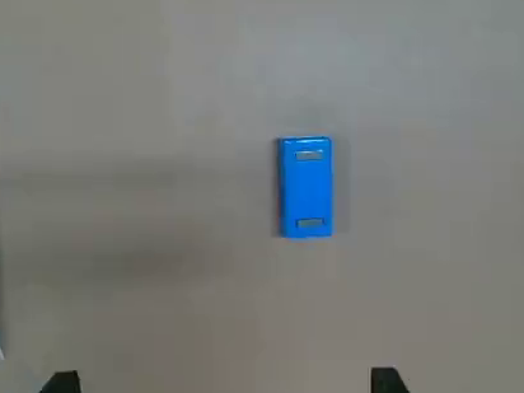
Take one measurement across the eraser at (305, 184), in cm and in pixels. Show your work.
True size ≈ 11.0 cm
Edge pixels: (305, 136), (305, 238)
Apparent size = 238 - 136 = 102 px
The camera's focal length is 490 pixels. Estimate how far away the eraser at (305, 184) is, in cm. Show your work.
Depth = focal length · true size / apparent size = 490 · 11.0 / 102 = 52.8 cm
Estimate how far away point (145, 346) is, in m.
0.57
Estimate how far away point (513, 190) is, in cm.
56.4
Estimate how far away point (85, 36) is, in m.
0.51
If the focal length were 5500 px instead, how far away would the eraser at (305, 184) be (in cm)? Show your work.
Depth = focal length · true size / apparent size = 5500 · 11.0 / 102 = 593.1 cm
